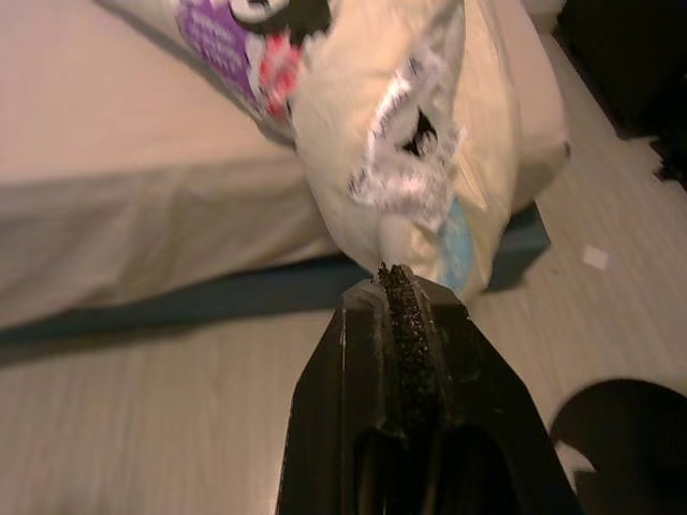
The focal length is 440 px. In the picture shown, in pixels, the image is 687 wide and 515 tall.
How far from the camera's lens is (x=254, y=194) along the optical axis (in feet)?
1.717

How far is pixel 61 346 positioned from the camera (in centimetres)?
84.0

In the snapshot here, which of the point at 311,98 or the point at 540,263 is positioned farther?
the point at 540,263

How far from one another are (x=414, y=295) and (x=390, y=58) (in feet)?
1.051

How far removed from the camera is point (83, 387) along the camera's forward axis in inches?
31.40

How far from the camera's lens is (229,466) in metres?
0.717

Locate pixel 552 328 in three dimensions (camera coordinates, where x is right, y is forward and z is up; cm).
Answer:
(40.5, 85.7, -14.6)

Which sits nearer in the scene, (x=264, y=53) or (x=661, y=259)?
(x=264, y=53)

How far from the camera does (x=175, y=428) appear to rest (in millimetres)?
753

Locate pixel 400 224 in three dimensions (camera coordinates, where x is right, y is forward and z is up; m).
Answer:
(0.050, 0.393, 0.026)

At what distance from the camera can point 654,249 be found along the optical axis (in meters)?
0.940

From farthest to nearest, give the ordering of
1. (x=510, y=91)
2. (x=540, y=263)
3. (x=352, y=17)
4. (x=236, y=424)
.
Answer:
(x=540, y=263) > (x=236, y=424) > (x=510, y=91) > (x=352, y=17)

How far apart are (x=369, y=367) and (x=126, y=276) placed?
0.606m

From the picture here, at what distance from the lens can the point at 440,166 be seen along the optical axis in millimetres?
379

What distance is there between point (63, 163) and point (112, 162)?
5.5 centimetres

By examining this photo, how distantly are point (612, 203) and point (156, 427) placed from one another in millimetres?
1053

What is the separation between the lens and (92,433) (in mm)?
751

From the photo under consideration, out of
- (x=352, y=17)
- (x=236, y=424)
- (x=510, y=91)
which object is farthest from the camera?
(x=236, y=424)

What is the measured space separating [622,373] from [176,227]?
2.690ft

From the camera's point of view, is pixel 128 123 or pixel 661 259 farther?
pixel 661 259

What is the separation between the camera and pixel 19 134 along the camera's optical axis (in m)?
0.510

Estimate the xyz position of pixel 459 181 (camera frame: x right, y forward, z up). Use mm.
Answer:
(109, 417, 68)

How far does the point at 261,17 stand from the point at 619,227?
2.933 feet
